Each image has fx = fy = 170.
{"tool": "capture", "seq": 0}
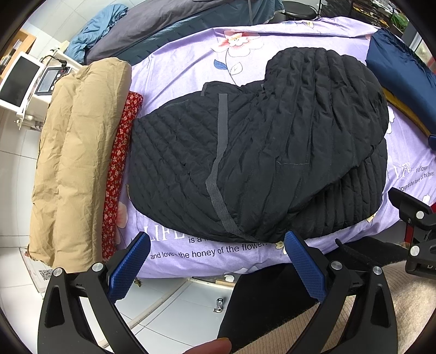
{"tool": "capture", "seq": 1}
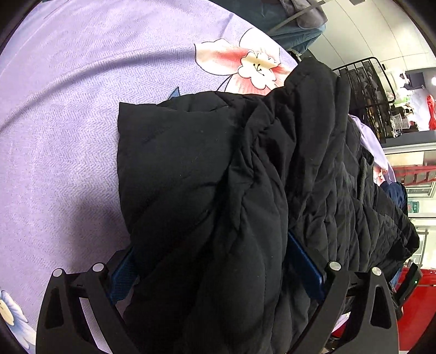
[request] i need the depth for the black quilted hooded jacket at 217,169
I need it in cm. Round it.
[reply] 9 cm
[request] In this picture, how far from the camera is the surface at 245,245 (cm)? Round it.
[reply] 7 cm
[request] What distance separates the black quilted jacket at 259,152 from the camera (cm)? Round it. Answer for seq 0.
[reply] 15 cm
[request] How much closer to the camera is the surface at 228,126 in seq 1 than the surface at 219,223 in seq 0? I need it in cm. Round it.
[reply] 8 cm
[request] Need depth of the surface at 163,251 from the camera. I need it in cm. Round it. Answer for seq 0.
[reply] 33 cm
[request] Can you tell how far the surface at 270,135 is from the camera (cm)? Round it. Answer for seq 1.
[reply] 9 cm
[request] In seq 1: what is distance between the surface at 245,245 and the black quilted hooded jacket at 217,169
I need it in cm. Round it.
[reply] 4 cm
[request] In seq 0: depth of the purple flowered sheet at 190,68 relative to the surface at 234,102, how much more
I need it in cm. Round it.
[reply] 12 cm
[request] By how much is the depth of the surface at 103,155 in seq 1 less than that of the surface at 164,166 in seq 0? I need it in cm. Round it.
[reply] 17 cm
